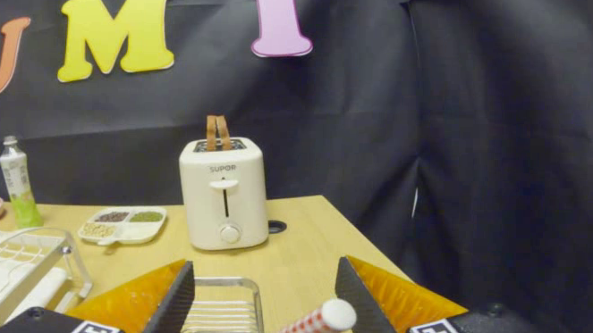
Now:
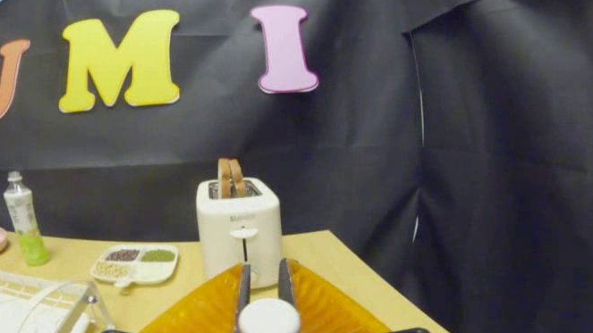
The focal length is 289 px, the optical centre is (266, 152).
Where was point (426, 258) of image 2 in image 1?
[425, 231]
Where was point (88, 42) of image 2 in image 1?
[85, 15]
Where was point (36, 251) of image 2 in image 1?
[28, 215]
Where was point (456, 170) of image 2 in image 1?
[455, 138]
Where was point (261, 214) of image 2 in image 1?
[242, 165]
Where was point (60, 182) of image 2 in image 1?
[56, 150]
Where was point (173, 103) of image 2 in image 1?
[168, 68]
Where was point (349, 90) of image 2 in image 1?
[345, 57]
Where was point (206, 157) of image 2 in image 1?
[199, 119]
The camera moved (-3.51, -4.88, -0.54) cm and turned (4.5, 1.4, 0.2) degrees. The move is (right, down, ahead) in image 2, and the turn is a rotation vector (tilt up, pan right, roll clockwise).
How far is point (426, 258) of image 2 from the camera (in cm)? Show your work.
Same point in image 1: (425, 231)
Lens distortion: too large to triangulate
Estimated depth: about 73.4 cm
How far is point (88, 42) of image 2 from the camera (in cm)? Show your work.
Same point in image 1: (85, 15)
Lens distortion: too large to triangulate
Estimated depth: about 65.9 cm
